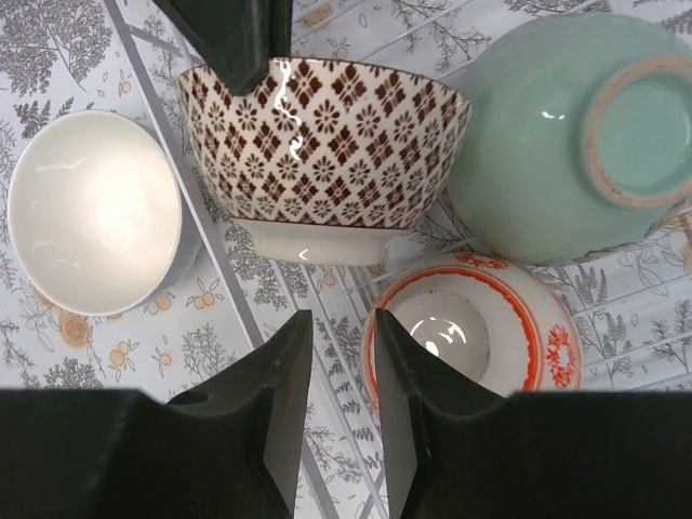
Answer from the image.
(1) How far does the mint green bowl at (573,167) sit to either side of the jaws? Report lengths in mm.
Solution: 88 millimeters to the right
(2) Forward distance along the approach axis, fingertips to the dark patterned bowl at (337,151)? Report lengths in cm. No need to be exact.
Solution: 2 centimeters
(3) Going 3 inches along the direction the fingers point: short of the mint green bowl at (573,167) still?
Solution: nope
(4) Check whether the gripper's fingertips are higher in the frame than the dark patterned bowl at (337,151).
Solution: nope
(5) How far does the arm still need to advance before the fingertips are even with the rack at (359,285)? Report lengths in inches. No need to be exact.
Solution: 3 inches
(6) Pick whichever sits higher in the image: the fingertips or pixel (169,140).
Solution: pixel (169,140)
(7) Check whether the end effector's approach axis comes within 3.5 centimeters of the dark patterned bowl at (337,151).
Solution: nope
